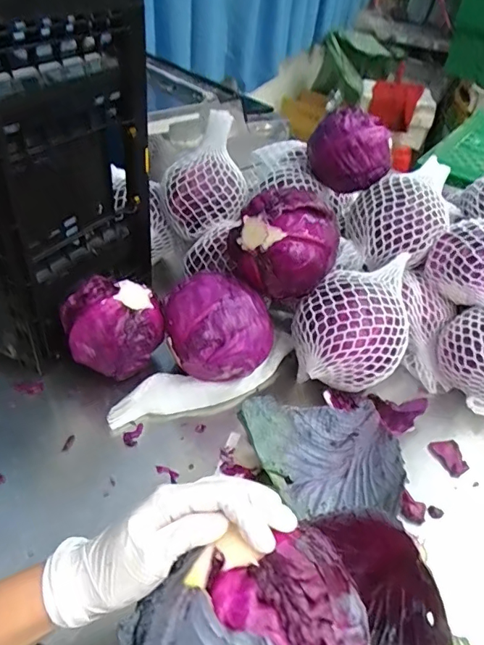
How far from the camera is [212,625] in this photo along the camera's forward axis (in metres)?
0.262

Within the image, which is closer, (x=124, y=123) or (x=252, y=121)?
(x=124, y=123)

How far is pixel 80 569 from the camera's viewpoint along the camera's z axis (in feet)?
0.974

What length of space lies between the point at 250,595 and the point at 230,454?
0.241 m

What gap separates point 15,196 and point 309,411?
389 millimetres

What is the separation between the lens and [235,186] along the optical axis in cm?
67.4

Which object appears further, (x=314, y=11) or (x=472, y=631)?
(x=314, y=11)

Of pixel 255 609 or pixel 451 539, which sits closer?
pixel 255 609

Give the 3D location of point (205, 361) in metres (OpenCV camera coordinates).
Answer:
(-0.040, 0.043, 0.522)

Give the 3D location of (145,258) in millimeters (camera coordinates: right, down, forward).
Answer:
(-137, -92, 681)

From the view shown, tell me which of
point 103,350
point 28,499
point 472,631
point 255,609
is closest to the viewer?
point 255,609

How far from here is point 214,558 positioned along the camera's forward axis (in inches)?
11.62

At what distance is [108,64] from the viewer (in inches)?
18.95

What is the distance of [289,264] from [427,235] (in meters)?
0.216

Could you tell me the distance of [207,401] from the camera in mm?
561

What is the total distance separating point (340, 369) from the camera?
1.766ft

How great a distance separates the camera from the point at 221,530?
1.002ft

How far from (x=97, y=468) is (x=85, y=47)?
15.67 inches

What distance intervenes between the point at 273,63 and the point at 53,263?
191.4 centimetres

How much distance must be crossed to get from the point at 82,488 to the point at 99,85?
40.7 cm

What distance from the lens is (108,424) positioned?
20.96 inches

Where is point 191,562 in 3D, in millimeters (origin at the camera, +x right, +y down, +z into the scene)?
(-31, 149, 295)

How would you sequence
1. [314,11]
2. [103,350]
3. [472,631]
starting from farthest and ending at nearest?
[314,11], [103,350], [472,631]
